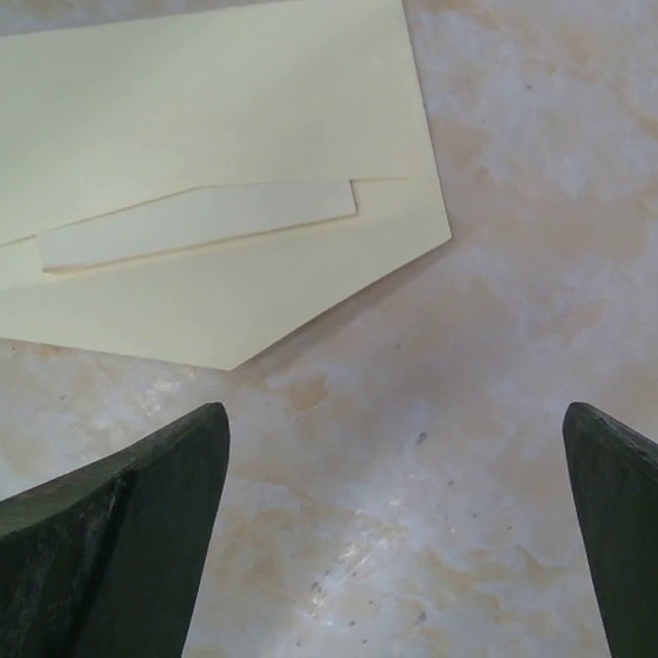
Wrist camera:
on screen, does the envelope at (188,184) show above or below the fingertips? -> Above
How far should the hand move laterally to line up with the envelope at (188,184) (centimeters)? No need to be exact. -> Left: 10cm
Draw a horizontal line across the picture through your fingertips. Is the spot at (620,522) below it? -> Yes
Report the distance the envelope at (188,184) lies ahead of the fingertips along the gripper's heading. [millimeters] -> 146mm
